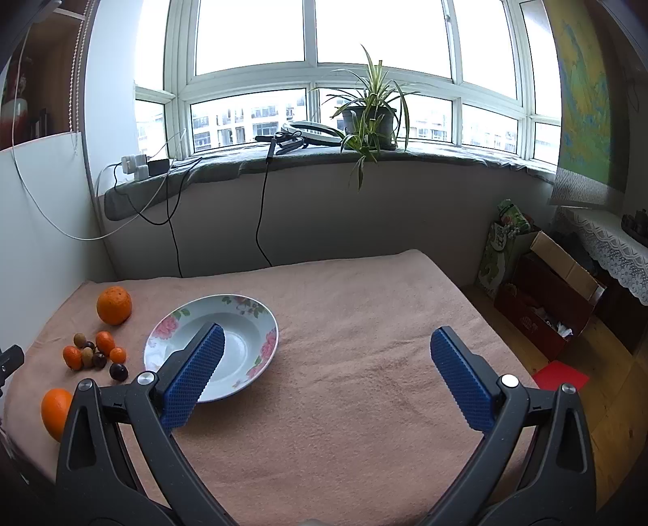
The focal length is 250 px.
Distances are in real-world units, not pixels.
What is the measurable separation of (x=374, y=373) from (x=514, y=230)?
2.041 ft

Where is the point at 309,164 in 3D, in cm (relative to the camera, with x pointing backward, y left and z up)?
(-52.1, 3.5, 19.9)

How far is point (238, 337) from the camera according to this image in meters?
0.297

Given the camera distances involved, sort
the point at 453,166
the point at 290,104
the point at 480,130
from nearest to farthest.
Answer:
the point at 453,166, the point at 290,104, the point at 480,130

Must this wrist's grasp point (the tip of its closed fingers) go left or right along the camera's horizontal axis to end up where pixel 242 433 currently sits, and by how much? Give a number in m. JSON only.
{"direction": "left", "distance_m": 0.079}

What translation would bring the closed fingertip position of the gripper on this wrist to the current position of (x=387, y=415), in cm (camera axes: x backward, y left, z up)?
(-6.9, -5.8, -11.7)

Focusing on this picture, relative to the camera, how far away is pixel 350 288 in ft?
1.286

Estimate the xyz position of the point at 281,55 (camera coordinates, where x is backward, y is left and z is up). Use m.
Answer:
(-0.954, 0.224, 1.023)

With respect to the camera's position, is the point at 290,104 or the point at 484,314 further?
the point at 290,104

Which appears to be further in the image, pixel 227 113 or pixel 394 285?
pixel 227 113

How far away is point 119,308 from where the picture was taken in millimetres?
300

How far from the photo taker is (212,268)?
22.70 inches

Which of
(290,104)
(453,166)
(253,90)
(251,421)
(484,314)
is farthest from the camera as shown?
(290,104)

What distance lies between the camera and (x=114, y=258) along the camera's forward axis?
531mm

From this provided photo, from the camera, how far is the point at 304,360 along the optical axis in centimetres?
26.9

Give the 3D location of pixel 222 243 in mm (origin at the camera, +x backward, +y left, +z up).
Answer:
(-555, 243, 28)

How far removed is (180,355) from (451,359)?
10.4cm

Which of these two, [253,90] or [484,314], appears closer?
[484,314]

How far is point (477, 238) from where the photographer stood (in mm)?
691

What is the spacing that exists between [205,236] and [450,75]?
160.3 centimetres

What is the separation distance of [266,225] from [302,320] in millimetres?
292

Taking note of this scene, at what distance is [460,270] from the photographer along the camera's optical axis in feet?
2.417

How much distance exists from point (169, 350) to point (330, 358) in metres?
0.205

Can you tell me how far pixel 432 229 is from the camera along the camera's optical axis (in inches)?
25.39

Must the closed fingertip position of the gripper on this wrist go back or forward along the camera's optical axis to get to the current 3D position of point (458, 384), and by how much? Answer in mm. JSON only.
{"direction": "back", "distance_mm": 55}

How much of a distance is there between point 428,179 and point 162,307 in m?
0.647

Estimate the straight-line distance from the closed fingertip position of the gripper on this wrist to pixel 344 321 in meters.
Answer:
0.206
